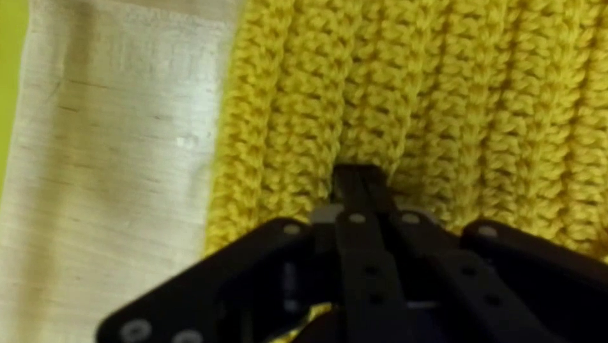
Query: Order the spot at (407, 235) and the yellow cloth near (453, 74) by distance to the camera: which is closest?
[A] the spot at (407, 235) [B] the yellow cloth near (453, 74)
Result: A
Query: Give me the direct distance from the spot at (123, 165) to the yellow cloth near (453, 74).
[A] 56.2 centimetres [B] 12.8 centimetres [C] 26.8 centimetres
Result: B
Query: What is the distance between the camera and the spot at (537, 16)?
[A] 24.0 centimetres [B] 15.6 centimetres [C] 10.1 centimetres [D] 37.0 centimetres
Result: B
Query: Could you figure out which of the spot at (482, 6) and the spot at (123, 165) is farther away?
[A] the spot at (123, 165) [B] the spot at (482, 6)
Result: A
Query: what's the real distance the spot at (336, 102) to the spot at (407, 235)
[A] 11.7 centimetres [B] 5.6 centimetres [C] 8.1 centimetres [D] 3.9 centimetres
Result: B
Query: I want to know how far the spot at (336, 102) is from the camera.
[A] 16.0 centimetres [B] 9.6 centimetres [C] 26.6 centimetres [D] 5.7 centimetres
Result: A
Query: Can you tell how far the spot at (418, 198) is from the camera?
[A] 9.5 centimetres [B] 16.4 centimetres
Result: B
Query: How far apart, point to point, are the spot at (417, 162) and the spot at (537, 16)?
[A] 12.5 centimetres [B] 6.1 centimetres
Result: B
